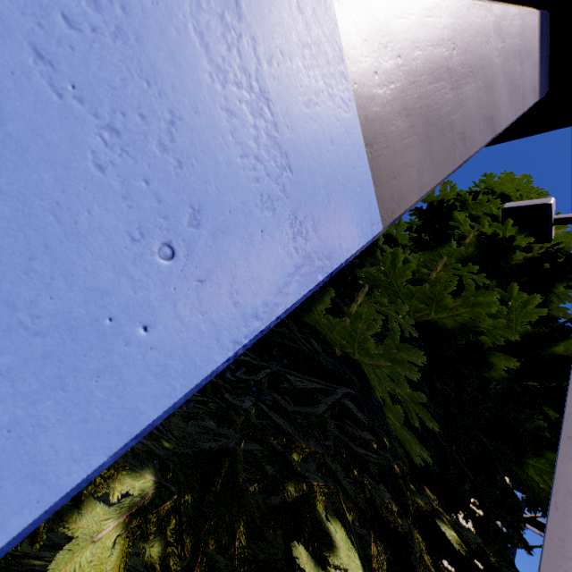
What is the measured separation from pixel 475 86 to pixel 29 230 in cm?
268

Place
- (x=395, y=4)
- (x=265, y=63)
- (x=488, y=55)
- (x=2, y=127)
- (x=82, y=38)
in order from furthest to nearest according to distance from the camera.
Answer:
(x=488, y=55) > (x=395, y=4) > (x=265, y=63) > (x=82, y=38) > (x=2, y=127)

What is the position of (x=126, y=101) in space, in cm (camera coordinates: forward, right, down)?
(59, -33, -38)

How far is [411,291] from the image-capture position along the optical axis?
3141 mm

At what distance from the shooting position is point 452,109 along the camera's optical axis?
1760 millimetres

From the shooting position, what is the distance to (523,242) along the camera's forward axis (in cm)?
423

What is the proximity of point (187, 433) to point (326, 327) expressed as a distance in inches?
94.2

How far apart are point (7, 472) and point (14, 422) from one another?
89 millimetres

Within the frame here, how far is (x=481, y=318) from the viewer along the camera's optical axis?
2807mm

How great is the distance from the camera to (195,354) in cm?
73

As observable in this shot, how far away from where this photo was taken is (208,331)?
0.75m

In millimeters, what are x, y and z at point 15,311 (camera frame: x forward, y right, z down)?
(501, -474, 45)

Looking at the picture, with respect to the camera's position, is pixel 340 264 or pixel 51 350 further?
pixel 340 264

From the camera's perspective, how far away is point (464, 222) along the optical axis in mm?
6305

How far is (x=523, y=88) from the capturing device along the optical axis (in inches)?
118

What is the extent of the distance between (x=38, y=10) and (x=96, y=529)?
2.38m

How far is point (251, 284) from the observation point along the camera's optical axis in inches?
32.9

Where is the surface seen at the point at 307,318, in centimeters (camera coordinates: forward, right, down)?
(292, 21, 33)

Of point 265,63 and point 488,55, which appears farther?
point 488,55

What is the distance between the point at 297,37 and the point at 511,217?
558 centimetres

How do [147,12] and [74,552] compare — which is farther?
[74,552]

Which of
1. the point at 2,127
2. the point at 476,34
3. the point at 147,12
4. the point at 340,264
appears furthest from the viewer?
the point at 476,34

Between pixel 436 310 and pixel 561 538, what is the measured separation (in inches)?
75.5
